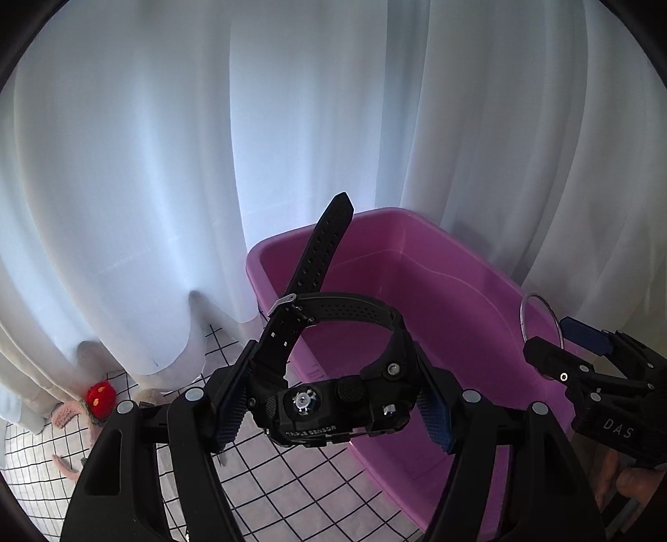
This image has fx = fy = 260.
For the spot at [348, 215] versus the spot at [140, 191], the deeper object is the spot at [140, 191].
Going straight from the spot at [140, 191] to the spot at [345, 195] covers 220 millimetres.
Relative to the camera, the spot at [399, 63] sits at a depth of 277 millimetres.
